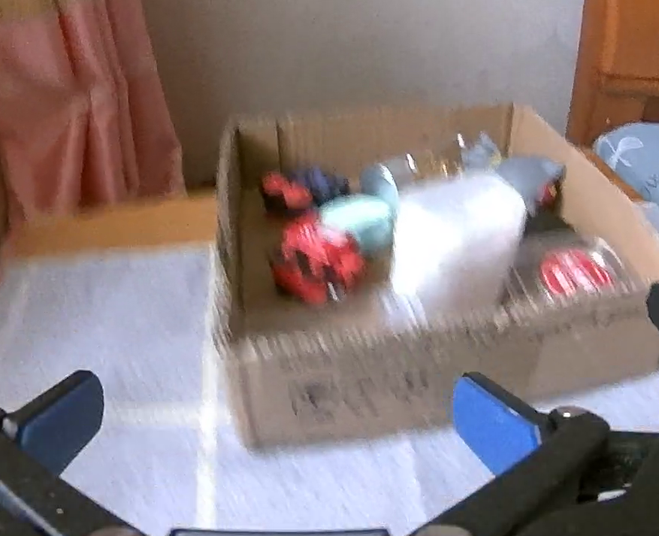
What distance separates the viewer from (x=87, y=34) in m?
0.55

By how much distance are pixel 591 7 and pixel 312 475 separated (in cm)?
82.0

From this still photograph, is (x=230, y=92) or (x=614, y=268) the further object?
(x=230, y=92)

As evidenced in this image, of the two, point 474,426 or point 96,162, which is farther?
point 96,162

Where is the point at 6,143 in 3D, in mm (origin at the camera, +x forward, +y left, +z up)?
(634, 421, 161)

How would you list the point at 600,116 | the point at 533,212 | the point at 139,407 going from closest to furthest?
1. the point at 139,407
2. the point at 533,212
3. the point at 600,116

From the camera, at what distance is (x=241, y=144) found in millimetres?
428

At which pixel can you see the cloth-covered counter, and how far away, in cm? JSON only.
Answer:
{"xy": [105, 333], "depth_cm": 33.9}

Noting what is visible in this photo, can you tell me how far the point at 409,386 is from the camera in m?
0.26

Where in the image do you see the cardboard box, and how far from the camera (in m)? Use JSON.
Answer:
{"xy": [360, 386], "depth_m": 0.254}

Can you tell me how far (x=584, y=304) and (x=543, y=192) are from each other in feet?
0.51

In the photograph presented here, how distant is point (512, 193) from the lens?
0.28 metres

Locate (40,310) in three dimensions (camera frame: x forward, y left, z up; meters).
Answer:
(0.356, 0.202, -0.032)

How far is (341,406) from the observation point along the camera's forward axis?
0.26 metres

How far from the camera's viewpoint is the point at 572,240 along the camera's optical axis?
320 mm

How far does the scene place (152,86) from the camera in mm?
717

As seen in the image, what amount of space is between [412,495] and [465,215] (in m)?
0.14

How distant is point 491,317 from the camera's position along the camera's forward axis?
0.24 meters

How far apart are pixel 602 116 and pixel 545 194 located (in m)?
0.54

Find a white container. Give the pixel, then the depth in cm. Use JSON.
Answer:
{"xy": [457, 229], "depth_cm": 26.9}
